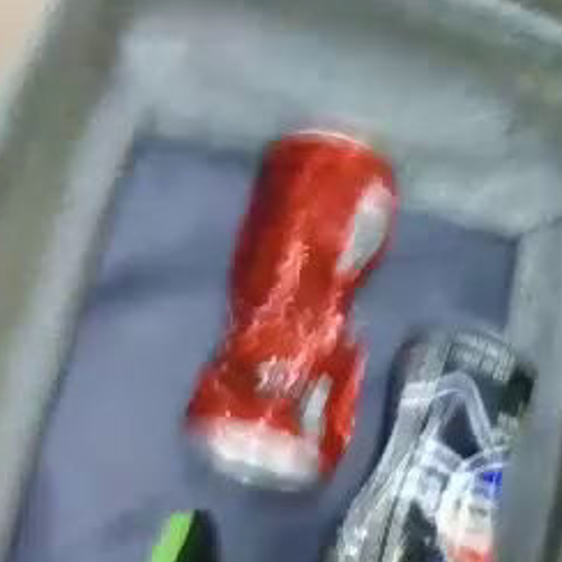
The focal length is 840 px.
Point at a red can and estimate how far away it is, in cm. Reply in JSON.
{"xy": [295, 309], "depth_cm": 27.2}
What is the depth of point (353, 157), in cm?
29.3
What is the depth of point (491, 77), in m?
0.31
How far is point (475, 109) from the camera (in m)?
0.33
